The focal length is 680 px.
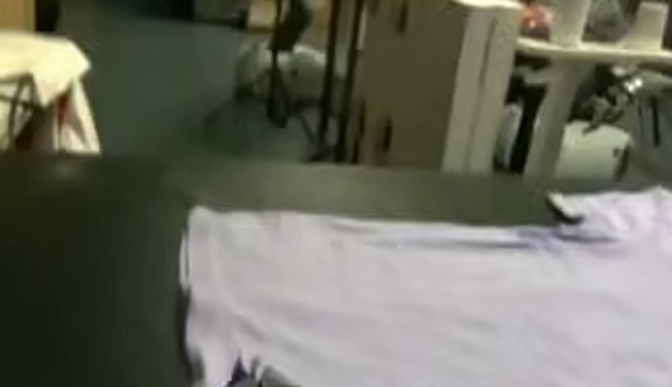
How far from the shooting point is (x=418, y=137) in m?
1.575

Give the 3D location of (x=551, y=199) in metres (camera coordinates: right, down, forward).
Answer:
(0.188, 0.007, 0.640)

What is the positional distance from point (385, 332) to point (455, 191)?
26.3cm

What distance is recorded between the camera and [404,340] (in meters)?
0.414

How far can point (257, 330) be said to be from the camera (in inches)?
16.20

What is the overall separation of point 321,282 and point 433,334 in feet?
0.298

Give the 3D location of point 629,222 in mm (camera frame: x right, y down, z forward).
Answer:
(237, 25, 595)

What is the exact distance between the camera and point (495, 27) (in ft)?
4.651

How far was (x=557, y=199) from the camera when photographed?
0.643 meters

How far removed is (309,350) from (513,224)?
0.263 m

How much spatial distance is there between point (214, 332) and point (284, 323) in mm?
46

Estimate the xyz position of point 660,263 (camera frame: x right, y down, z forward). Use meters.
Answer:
(0.231, 0.052, 0.526)

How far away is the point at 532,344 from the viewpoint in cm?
41.6

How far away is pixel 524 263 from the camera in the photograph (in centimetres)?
52.2

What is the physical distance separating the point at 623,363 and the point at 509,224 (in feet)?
0.670

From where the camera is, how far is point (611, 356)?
16.03 inches

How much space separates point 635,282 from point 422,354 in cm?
18.3

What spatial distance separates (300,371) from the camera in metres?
0.374
